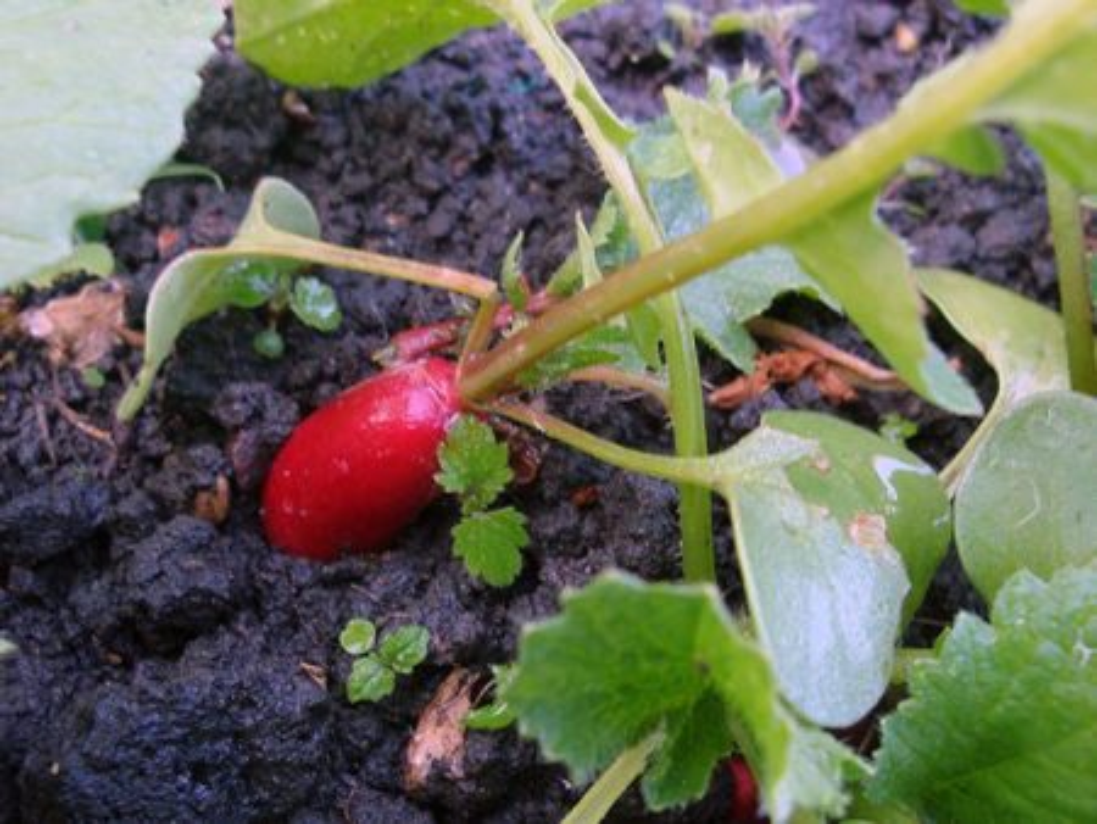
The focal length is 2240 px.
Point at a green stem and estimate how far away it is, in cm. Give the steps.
Location: (364, 262)
Opposite edges: (225, 247), (496, 288)
Apparent size = sqrt((496 - 225)^2 + (288 - 247)^2) = 274 px
True size ≈ 3.3 cm
Depth = focal length * true size / apparent size = 2240 * 3.3 / 274 = 27.0 cm
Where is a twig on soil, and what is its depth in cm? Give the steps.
Location: (830, 354)
Opposite edges: (752, 320), (903, 388)
Apparent size = sqrt((903 - 752)^2 + (388 - 320)^2) = 166 px
True size ≈ 2.2 cm
Depth = focal length * true size / apparent size = 2240 * 2.2 / 166 = 29.7 cm
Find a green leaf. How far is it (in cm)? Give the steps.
Location: (827, 249)
Opposite edges: (669, 93), (981, 408)
Apparent size = sqrt((981 - 669)^2 + (408 - 93)^2) = 443 px
True size ≈ 4.2 cm
Depth = focal length * true size / apparent size = 2240 * 4.2 / 443 = 21.2 cm
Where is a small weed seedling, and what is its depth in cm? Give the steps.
Location: (381, 657)
Opposite edges: (347, 683), (425, 627)
Apparent size = sqrt((425 - 347)^2 + (683 - 627)^2) = 96 px
True size ≈ 1.1 cm
Depth = focal length * true size / apparent size = 2240 * 1.1 / 96 = 25.7 cm
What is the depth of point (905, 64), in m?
0.333
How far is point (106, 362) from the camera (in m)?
0.285
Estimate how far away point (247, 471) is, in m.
0.275
